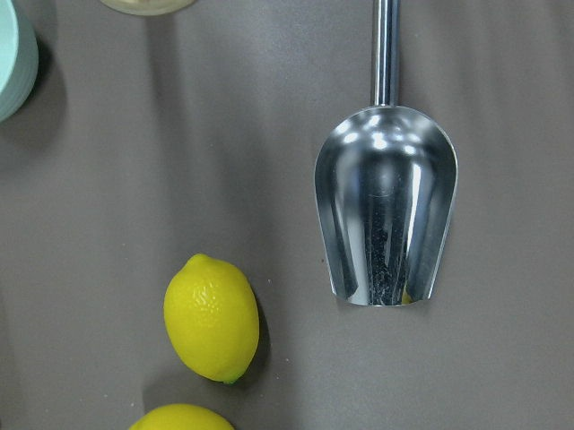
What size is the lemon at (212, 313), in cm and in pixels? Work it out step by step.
Physical size ≈ 7.6 cm
Endpoints: (194, 370), (230, 263)
Size in the image = √((230 - 194)² + (370 - 263)²) = 113 px
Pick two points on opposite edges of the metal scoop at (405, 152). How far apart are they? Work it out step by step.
Physical size ≈ 9.0 cm
Endpoints: (320, 152), (454, 152)
Size in the image = 454 - 320 = 134 px
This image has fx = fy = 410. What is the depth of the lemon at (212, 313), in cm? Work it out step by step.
Distance = focal length · physical size / size in the image = 410 · 7.6 / 113 = 27.6 cm
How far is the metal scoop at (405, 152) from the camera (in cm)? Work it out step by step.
Distance = focal length · physical size / size in the image = 410 · 9.0 / 134 = 27.5 cm
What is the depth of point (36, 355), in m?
0.353
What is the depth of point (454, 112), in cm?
32.0
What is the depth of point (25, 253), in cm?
35.6
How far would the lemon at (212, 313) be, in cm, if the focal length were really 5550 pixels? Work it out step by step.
Distance = focal length · physical size / size in the image = 5550 · 7.6 / 113 = 373.3 cm
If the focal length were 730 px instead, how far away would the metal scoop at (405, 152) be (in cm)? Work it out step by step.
Distance = focal length · physical size / size in the image = 730 · 9.0 / 134 = 49.0 cm
